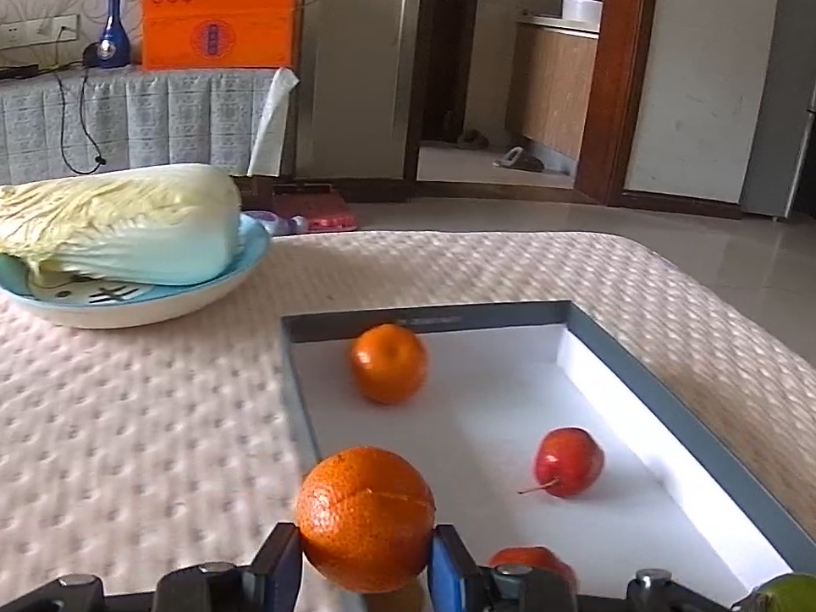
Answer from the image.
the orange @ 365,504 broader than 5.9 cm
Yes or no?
no
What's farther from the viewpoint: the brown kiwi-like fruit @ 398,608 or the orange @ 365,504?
the brown kiwi-like fruit
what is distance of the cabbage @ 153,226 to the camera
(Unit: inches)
approximately 15 in
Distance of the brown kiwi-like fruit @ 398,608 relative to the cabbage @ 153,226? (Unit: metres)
approximately 0.29 m
